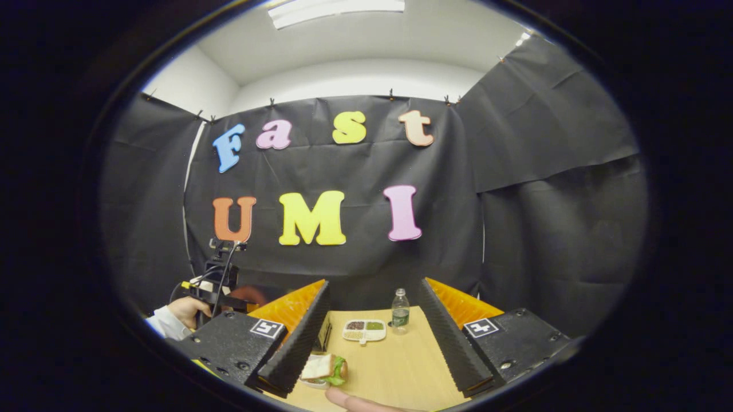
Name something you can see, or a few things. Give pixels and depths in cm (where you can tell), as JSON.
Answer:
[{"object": "food", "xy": [325, 368]}, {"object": "tray", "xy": [365, 331], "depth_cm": 53.9}]

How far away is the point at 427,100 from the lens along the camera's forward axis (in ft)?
3.161

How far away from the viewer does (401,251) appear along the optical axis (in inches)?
34.87

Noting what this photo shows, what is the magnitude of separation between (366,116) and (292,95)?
0.617 meters

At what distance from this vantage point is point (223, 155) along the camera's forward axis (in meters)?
0.849

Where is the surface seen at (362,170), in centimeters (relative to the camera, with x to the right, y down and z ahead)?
(-3.0, -22.9, 93.3)

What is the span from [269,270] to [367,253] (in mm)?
534

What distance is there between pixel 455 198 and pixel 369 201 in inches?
18.20

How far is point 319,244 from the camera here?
0.891 meters

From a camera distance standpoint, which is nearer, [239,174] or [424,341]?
[424,341]

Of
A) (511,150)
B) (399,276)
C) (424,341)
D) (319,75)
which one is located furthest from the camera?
(319,75)

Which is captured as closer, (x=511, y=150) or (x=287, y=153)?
(x=511, y=150)

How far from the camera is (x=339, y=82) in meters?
1.023

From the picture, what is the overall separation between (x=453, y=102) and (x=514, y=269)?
4.180 feet

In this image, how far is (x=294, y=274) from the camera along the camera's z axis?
0.840 m

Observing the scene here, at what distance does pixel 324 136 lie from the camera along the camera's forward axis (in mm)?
937

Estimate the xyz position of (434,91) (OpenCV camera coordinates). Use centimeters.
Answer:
(48.6, -99.2, 103.3)

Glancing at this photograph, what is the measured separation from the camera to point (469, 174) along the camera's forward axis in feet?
2.978
